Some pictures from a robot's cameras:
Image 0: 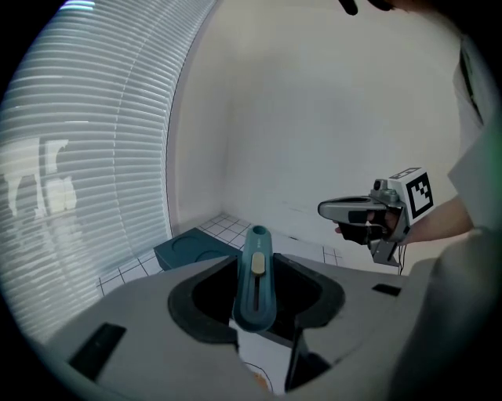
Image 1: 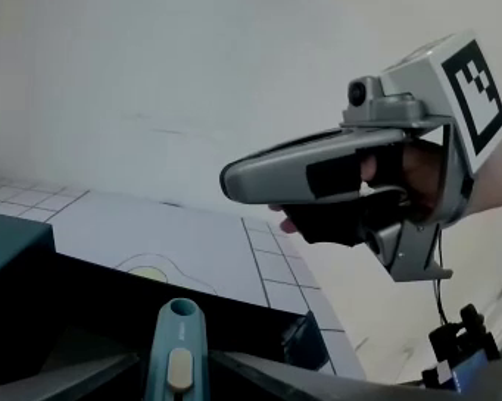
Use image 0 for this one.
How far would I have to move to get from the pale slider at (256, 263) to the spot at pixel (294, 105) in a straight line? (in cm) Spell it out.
fifty-four centimetres
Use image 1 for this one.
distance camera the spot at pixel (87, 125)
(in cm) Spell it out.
thirty-one centimetres
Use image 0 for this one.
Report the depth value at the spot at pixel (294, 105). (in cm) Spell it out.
thirty-eight centimetres
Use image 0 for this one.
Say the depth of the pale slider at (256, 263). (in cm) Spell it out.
nine centimetres
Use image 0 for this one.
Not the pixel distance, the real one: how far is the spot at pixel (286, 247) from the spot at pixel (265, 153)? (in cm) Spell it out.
thirty-nine centimetres
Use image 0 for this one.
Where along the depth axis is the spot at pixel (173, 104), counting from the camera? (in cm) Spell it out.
twenty-six centimetres
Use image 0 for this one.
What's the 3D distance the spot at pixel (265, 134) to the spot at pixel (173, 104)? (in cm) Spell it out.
thirty-five centimetres
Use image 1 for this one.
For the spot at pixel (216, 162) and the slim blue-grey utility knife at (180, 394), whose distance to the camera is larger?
the spot at pixel (216, 162)
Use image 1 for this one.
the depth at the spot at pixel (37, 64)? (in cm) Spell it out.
twenty-six centimetres
